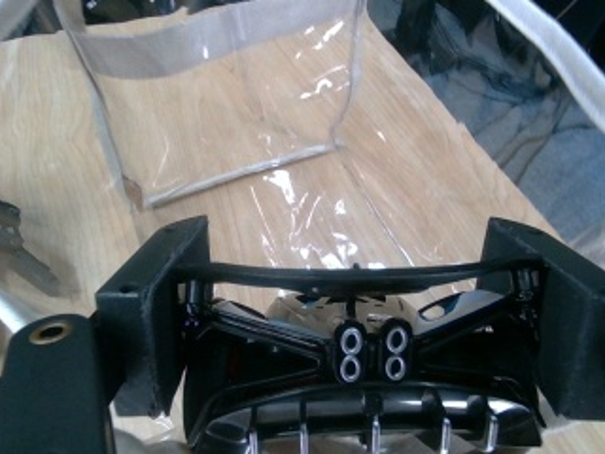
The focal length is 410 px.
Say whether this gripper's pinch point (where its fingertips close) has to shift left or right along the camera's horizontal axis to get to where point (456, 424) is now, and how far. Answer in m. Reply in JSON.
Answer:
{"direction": "right", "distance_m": 0.019}

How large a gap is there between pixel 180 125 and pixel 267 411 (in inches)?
15.23

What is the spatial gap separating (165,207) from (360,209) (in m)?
0.170

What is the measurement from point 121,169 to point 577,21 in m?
1.438

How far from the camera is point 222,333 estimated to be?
3.31 inches

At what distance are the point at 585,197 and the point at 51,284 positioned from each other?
137.4cm

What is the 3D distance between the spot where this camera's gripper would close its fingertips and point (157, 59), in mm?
162

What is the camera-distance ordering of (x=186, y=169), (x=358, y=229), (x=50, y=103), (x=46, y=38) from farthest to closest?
1. (x=46, y=38)
2. (x=50, y=103)
3. (x=186, y=169)
4. (x=358, y=229)

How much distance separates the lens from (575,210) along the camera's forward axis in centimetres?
118.6

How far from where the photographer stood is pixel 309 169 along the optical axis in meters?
0.388

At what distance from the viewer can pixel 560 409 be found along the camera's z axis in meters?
0.075

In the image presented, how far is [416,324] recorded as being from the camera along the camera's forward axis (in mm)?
82

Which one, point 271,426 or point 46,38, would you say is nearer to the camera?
point 271,426

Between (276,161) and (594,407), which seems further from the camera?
(276,161)

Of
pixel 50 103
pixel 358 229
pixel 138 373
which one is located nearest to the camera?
pixel 138 373

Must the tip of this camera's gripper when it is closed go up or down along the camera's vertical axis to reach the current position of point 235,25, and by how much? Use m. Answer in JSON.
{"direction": "up", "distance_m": 0.123}

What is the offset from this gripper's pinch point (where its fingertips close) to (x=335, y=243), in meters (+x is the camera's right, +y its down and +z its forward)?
(0.018, 0.005, 0.230)

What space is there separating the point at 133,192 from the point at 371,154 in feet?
0.726

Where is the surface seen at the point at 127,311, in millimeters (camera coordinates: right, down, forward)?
(-29, 14, 68)

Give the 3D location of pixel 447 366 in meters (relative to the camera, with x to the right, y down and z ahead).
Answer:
(0.028, 0.027, 0.079)

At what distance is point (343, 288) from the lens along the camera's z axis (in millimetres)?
83

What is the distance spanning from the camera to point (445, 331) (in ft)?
0.266

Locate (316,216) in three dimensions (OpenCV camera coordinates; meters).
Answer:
(0.012, -0.009, 0.356)

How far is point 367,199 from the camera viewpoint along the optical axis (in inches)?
14.55

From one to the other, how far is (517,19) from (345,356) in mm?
191

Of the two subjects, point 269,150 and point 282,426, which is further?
point 269,150

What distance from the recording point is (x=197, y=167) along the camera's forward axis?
38.4 centimetres
